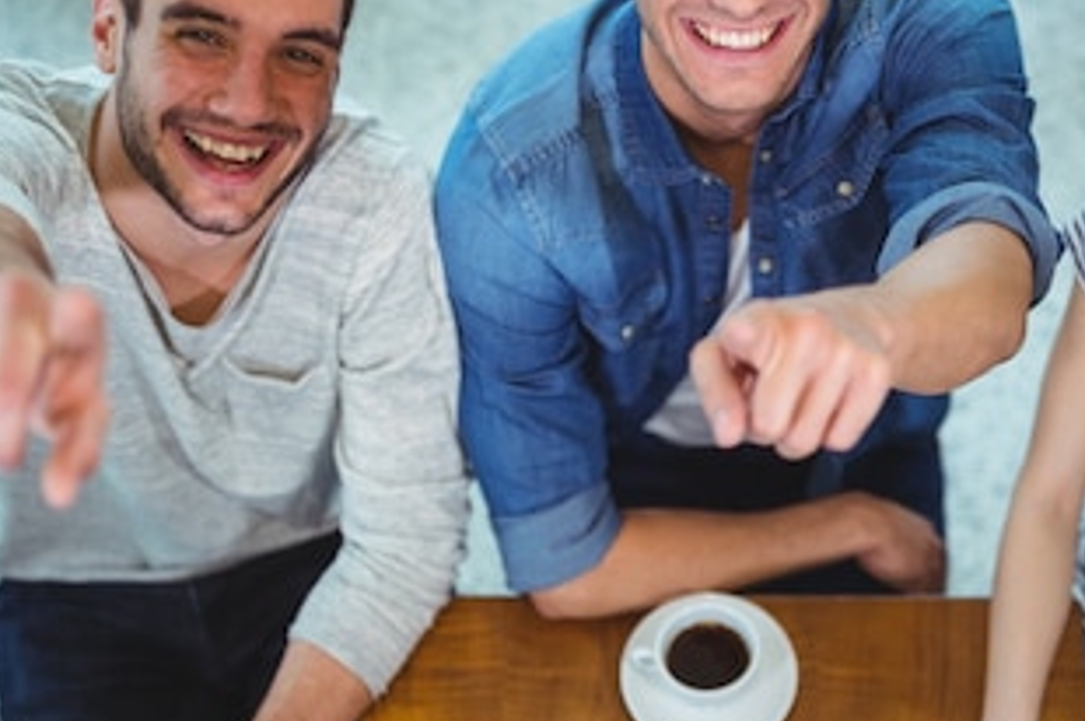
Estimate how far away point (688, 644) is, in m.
1.315
